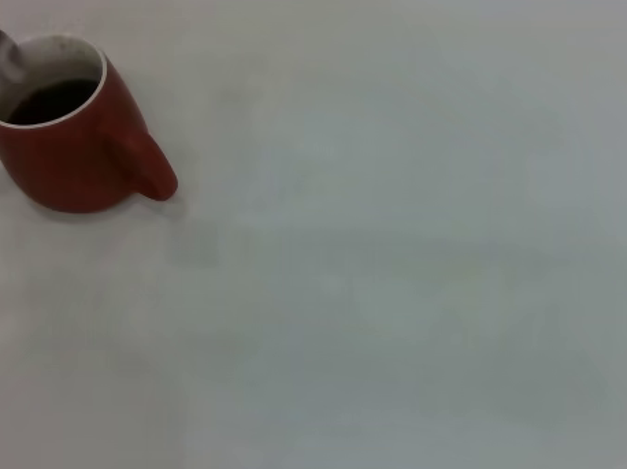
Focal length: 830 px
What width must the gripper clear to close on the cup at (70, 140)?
9.3 centimetres.
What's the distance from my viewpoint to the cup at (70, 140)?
51.4 centimetres.
